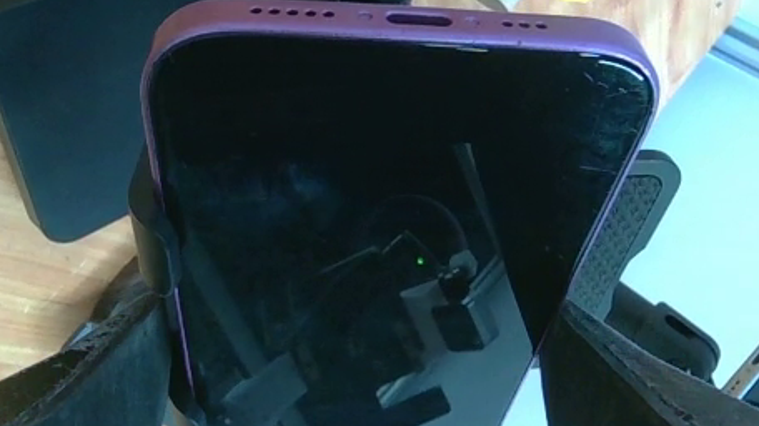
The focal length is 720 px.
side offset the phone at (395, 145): Right 0.6 centimetres
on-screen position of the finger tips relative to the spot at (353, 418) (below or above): Above
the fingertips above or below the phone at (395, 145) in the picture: Below
